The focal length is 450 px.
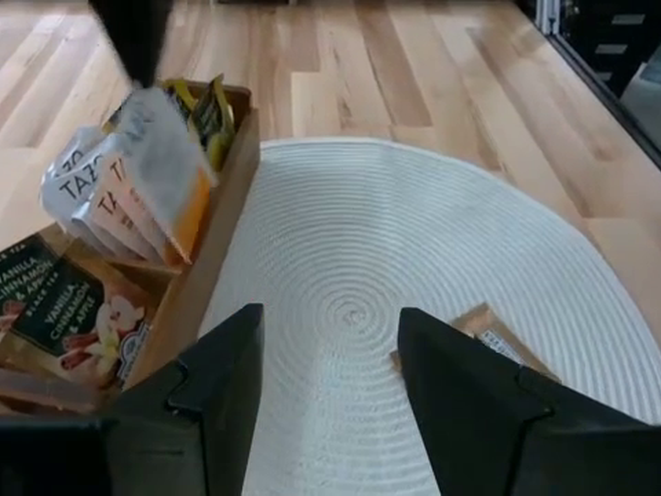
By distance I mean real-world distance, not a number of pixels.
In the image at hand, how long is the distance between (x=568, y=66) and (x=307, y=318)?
45.4 cm

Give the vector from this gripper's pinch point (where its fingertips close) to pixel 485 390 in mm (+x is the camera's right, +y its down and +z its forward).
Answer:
(21, 2, -40)

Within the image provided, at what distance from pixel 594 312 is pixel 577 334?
0.024 m

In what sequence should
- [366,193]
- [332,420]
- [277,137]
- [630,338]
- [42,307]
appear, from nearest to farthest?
[42,307]
[332,420]
[630,338]
[366,193]
[277,137]

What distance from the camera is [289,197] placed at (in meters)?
0.349

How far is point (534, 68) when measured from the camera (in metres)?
0.519

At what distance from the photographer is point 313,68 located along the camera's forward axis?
492mm

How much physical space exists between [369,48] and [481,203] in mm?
274

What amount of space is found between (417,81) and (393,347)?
0.326 m

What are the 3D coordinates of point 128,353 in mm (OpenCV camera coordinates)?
(-105, 55, 224)

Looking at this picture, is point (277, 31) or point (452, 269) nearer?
point (452, 269)

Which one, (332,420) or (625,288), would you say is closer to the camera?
(332,420)

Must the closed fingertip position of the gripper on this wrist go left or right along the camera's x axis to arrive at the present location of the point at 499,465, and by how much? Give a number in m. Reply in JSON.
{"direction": "right", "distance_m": 0.022}

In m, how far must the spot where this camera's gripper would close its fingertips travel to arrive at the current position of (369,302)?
0.180

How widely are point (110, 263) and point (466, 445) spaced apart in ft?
0.692

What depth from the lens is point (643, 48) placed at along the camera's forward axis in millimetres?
713

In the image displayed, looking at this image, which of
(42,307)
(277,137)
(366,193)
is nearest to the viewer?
(42,307)

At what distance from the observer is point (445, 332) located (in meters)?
0.092

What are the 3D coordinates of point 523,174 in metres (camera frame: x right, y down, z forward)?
(0.163, -0.062, 0.389)

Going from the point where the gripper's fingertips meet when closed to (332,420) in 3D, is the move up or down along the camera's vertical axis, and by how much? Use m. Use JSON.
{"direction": "down", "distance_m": 0.072}

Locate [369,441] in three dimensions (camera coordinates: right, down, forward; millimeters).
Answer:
(20, 100, 231)

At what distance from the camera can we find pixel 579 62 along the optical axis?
529 mm

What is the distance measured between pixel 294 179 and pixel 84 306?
0.196 metres

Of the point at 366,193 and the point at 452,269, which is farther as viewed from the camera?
the point at 366,193

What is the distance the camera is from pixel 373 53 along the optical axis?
52.3cm

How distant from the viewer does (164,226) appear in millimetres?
230

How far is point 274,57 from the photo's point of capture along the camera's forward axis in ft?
1.655
